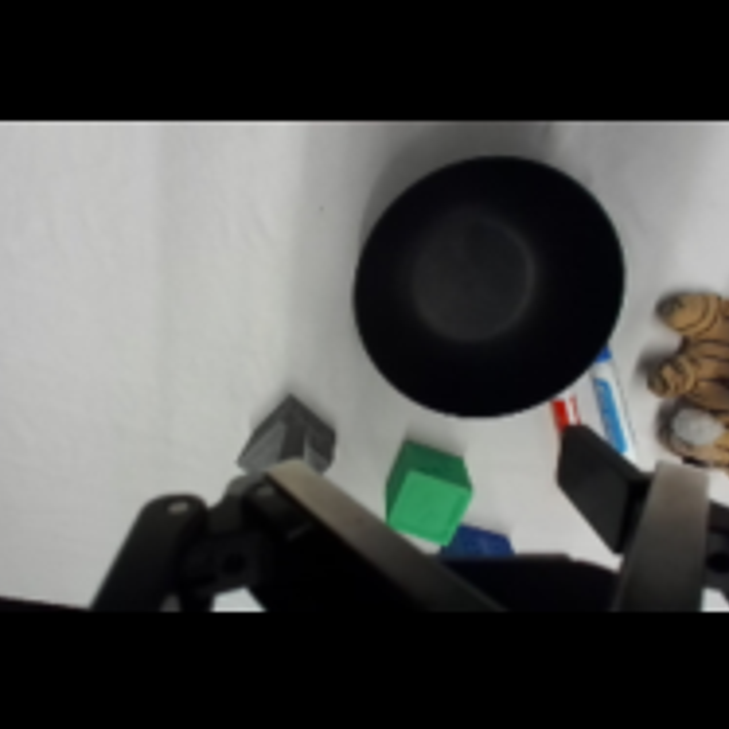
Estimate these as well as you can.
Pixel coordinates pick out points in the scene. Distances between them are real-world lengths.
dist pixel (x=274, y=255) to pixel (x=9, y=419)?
Estimated: 30.1 centimetres.

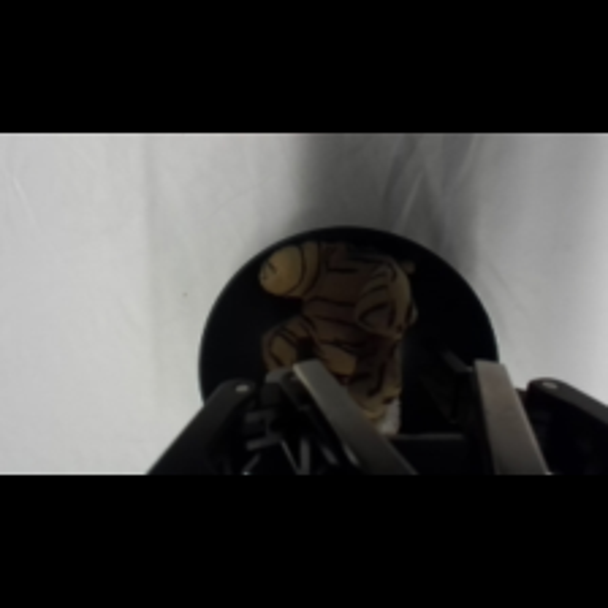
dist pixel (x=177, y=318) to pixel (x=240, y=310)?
Estimated: 8.3 centimetres.

